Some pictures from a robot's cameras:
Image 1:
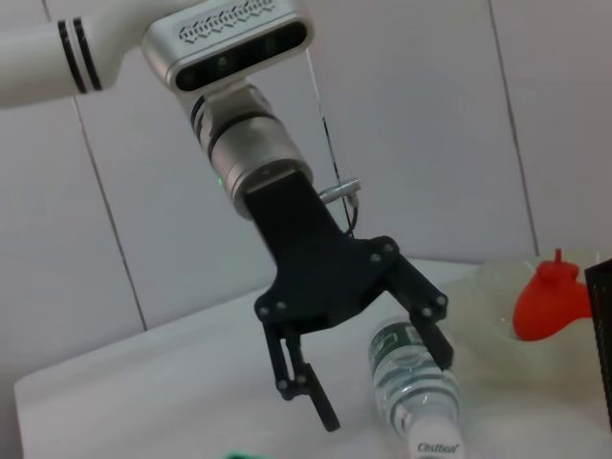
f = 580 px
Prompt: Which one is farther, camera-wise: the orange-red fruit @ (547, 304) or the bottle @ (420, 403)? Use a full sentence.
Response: Given the orange-red fruit @ (547, 304) and the bottle @ (420, 403), the farther one from the lens is the orange-red fruit.

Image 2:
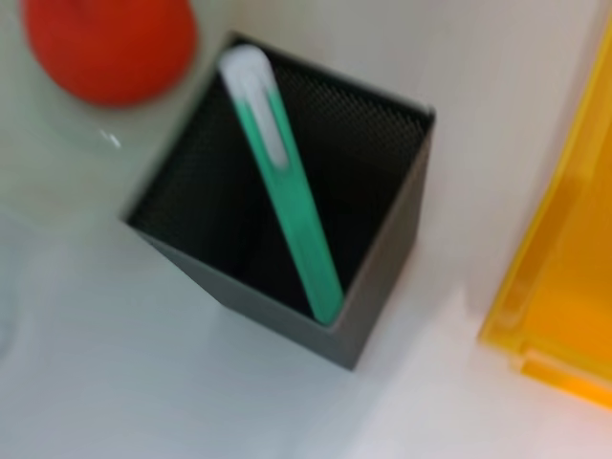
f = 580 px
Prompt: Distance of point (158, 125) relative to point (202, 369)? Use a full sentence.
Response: The distance separating point (202, 369) and point (158, 125) is roughly 0.131 meters.

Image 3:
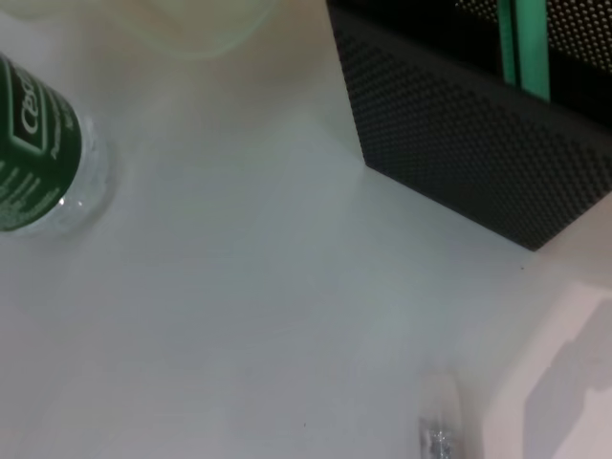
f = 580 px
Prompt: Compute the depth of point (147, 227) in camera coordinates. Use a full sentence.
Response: Relative to the camera, point (147, 227) sits at a depth of 0.238 meters.

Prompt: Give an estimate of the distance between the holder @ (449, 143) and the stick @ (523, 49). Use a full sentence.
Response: The holder @ (449, 143) and the stick @ (523, 49) sit about 0.033 meters from each other.

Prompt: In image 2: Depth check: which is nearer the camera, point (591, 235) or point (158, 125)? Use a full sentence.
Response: Checking point (591, 235) against point (158, 125), the one with less depth is point (591, 235).

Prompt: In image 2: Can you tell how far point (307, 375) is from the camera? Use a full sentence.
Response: Relative to the camera, point (307, 375) sits at a depth of 0.265 meters.

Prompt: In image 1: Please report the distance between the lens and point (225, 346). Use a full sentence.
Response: From where the picture was taken, point (225, 346) is about 0.727 meters away.

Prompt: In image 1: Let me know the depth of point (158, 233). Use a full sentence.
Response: The estimated depth of point (158, 233) from the camera is 0.912 meters.

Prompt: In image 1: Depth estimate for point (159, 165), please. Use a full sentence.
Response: The distance between the camera and point (159, 165) comes out to 0.905 meters.

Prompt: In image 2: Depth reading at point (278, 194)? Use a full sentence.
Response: The picture puts point (278, 194) at a depth of 0.207 meters.

